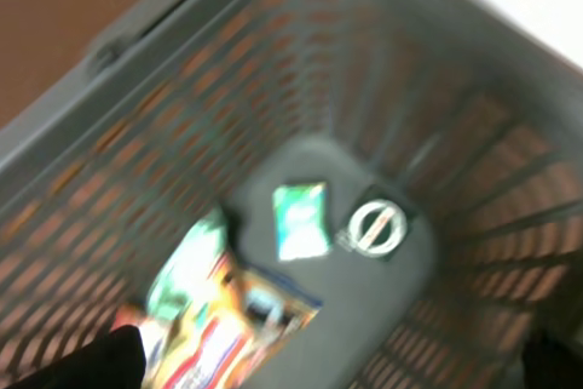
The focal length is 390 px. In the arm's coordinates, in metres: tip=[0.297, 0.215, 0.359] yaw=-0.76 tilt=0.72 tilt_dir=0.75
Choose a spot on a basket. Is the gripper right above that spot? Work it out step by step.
Basket: pixel (357, 89)
Going straight down, the gripper lands at: (312, 321)
Offset right in the picture: about 0.034 m
Offset up in the picture: about 0.206 m
Picture right, in the arm's axes = (cos(yaw), sin(yaw)) = (cos(-0.76), sin(-0.76)) = (0.725, -0.689)
Picture up, in the arm's axes = (-sin(yaw), cos(yaw)) = (0.689, 0.725)
Move = offset right * picture right + offset up * picture up = 0.034 * (0.725, -0.689) + 0.206 * (0.689, 0.725) = (0.167, 0.126) m
Target = tip + move = (0.297, 0.215) + (0.167, 0.126) = (0.464, 0.341) m
Length of the move = sqrt(0.167^2 + 0.126^2) = 0.209 m
Lined up (within 0.02 m)? 0.209 >= 0.02, so no
